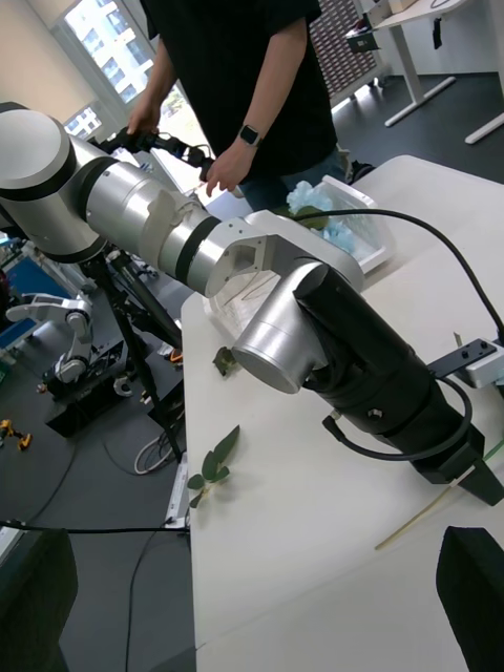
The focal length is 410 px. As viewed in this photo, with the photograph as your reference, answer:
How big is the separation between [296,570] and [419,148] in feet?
8.91

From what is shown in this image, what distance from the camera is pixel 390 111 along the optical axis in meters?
3.21

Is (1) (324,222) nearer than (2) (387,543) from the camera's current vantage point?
No

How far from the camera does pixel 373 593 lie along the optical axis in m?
0.41

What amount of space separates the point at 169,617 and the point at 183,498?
1.373 feet

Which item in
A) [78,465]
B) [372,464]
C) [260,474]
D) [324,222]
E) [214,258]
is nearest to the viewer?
[214,258]

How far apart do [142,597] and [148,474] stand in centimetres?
55.9

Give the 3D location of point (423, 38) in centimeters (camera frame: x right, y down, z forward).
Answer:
(128.0, -217.0, 295.6)

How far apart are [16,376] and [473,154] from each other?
4210mm

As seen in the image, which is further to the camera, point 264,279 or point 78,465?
point 78,465

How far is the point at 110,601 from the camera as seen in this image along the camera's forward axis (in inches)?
61.06

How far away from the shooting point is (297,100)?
0.95 m

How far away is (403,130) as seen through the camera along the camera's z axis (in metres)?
2.84

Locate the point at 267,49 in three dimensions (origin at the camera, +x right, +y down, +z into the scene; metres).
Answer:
(0.044, -0.629, 0.892)

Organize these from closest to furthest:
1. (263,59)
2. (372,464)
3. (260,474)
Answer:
(372,464) < (260,474) < (263,59)

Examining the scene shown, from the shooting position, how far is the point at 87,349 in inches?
103.24

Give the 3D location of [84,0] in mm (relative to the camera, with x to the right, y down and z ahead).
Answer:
(-1367, -2842, 3441)

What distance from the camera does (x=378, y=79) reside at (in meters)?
3.70

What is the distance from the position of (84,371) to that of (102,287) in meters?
1.61

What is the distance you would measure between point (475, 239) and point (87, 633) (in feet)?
5.86

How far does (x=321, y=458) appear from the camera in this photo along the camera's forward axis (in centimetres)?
55.2

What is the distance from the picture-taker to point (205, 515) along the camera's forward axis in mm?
597

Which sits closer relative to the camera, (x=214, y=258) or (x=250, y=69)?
(x=214, y=258)
